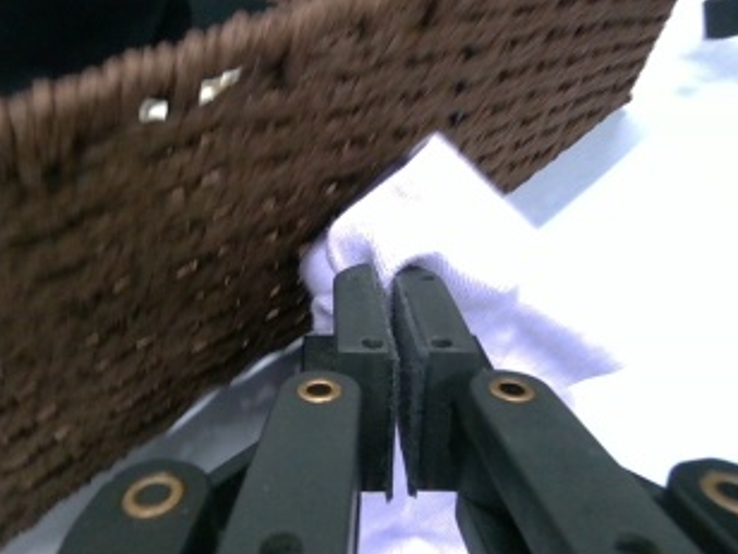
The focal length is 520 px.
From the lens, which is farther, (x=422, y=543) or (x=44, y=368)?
(x=422, y=543)

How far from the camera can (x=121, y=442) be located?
149 millimetres

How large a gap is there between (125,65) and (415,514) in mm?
139

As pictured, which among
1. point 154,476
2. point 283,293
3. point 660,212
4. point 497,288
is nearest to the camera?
point 154,476

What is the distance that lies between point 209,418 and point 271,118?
10.5cm

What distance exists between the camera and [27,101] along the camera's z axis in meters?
0.076

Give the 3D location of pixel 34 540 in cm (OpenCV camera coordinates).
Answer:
(-9.6, 7.6, 14.1)

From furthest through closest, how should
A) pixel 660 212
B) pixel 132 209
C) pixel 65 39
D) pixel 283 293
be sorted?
pixel 660 212 → pixel 65 39 → pixel 283 293 → pixel 132 209

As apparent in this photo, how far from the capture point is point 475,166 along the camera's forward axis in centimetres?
21.2

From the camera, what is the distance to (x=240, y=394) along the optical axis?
0.177m

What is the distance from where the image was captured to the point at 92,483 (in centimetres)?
15.1

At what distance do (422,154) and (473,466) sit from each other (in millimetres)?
93

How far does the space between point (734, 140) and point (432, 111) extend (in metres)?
0.242

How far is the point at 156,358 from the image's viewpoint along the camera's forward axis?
0.137m

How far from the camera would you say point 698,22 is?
16.13 inches

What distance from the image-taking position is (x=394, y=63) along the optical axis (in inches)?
5.32

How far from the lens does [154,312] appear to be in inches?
4.94

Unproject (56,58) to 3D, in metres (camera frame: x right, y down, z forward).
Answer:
(-0.150, -0.105, 0.237)

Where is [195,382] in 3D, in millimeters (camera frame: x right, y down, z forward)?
(-54, 33, 159)

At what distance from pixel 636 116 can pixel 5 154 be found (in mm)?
332

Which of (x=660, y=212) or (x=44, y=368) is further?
(x=660, y=212)

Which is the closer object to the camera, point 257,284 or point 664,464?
point 257,284

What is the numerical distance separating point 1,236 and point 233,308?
71mm
